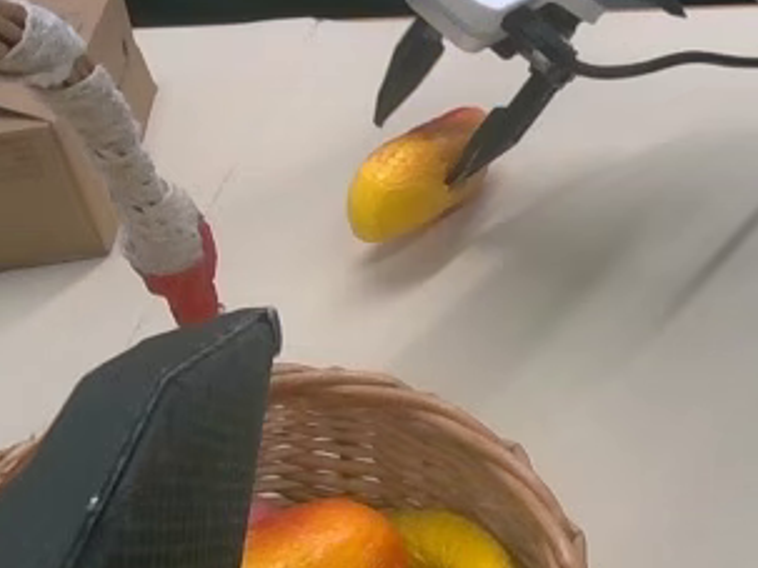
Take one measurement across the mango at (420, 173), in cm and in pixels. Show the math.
Actual size ≈ 4.6 cm
Edge pixels: (401, 135), (441, 215)
Size in the image = √((441 − 401)² + (215 − 135)²) = 89 px
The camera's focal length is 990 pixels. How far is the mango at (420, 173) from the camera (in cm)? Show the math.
Depth = focal length × actual size ÷ size in the image = 990 × 4.6 ÷ 89 = 51.2 cm
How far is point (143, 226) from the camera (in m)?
0.241
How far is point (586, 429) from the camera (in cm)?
40.8
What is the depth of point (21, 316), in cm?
51.5
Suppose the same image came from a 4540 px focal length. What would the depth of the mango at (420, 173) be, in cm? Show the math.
Depth = focal length × actual size ÷ size in the image = 4540 × 4.6 ÷ 89 = 234.7 cm
